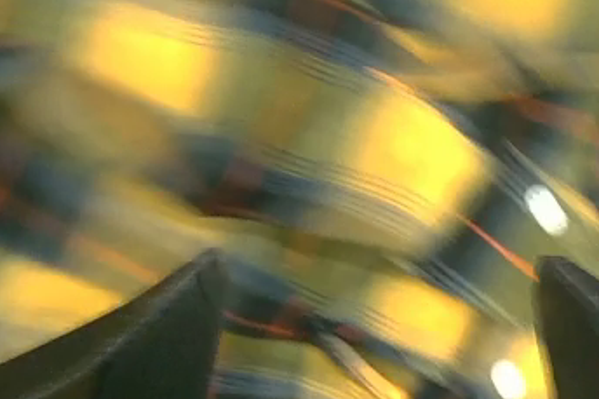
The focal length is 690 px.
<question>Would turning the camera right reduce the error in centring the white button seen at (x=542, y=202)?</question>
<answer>Yes</answer>
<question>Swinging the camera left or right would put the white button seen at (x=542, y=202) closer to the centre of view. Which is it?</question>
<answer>Right</answer>
